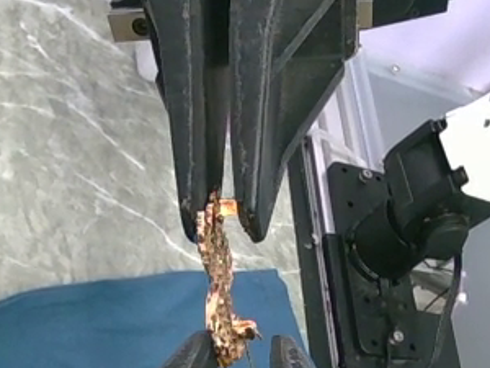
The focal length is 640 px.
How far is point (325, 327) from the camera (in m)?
0.536
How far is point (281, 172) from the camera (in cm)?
15.5
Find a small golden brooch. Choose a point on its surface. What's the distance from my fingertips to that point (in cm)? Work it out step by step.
Where the fingertips would meet: at (241, 348), depth ≈ 14.9 cm
Small golden brooch: at (222, 285), depth ≈ 14.2 cm
Ahead = object depth − fingertip depth = 14.2 − 14.9 = -0.7 cm
Right of the fingertips ≈ -0.4 cm
Down from the fingertips ≈ -1.5 cm
Distance = √(ahead² + right² + down²) = √((-0.7)² + (-0.4)² + (-1.5)²) = 1.7 cm
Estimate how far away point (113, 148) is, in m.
0.523
